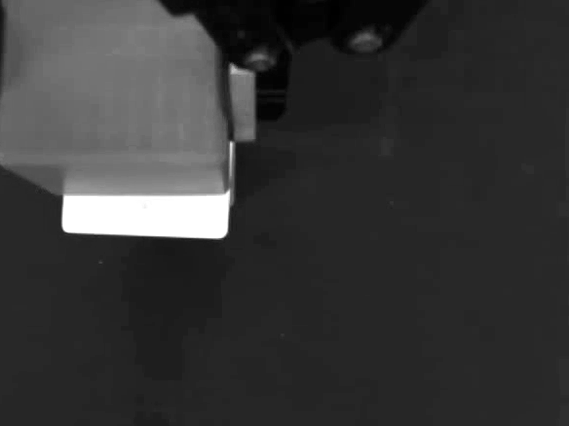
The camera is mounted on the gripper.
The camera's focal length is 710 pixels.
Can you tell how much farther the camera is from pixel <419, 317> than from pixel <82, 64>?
By about 17.0 cm.
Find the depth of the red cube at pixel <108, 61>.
Roughly 15.4 cm from the viewpoint.
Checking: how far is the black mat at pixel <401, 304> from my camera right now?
About 32.4 cm.
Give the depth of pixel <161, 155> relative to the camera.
I'd estimate 15.4 cm.
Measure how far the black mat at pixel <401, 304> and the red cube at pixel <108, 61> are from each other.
approx 20.6 cm
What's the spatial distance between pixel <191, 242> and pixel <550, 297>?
roughly 16.3 cm
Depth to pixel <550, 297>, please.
Its depth is about 33.1 cm.
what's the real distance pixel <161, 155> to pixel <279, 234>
About 17.0 cm apart.
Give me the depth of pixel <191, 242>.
I'd estimate 31.7 cm.
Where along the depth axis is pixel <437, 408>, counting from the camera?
32.1 cm from the camera.
